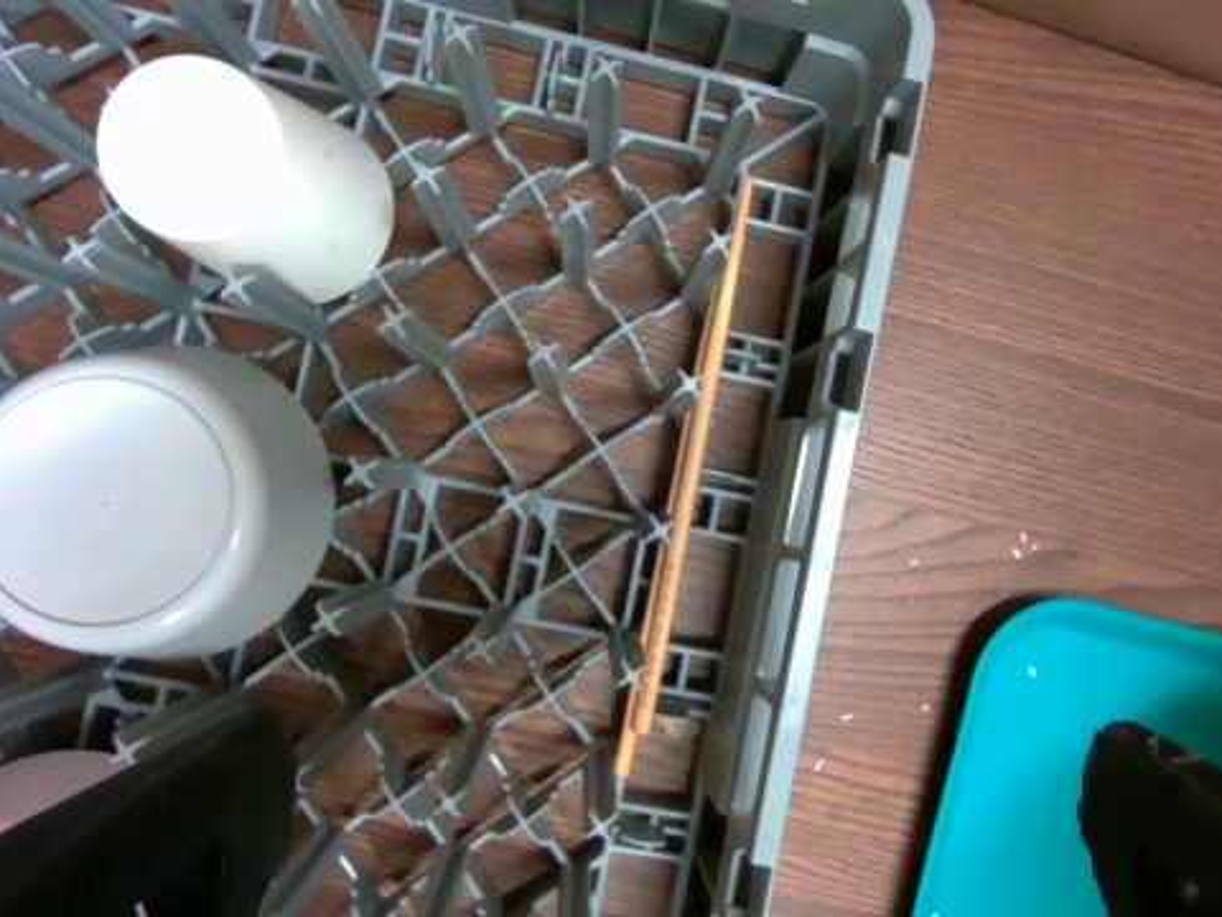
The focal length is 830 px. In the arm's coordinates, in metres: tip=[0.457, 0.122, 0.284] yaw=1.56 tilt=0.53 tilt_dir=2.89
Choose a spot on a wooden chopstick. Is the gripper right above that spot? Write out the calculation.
Wooden chopstick: pixel (709, 360)
Going straight down, the gripper lands at: (603, 572)
Offset right in the picture ≈ 0.039 m
Offset up in the picture ≈ 0.087 m
Picture right, in the arm's axes = (cos(yaw), sin(yaw)) = (cos(1.56), sin(1.56)) = (0.011, 1.000)
Picture up, in the arm's axes = (-sin(yaw), cos(yaw)) = (-1.000, 0.011)
Move = offset right · picture right + offset up · picture up = 0.039 · (0.011, 1.000) + 0.087 · (-1.000, 0.011) = (-0.087, 0.040) m
Goal = tip + move = (0.457, 0.122) + (-0.087, 0.040) = (0.370, 0.162) m
Length of the move = √((-0.087)² + 0.040²) = 0.096 m
Lined up (within 0.02 m)? 0.096 ≥ 0.02, so no
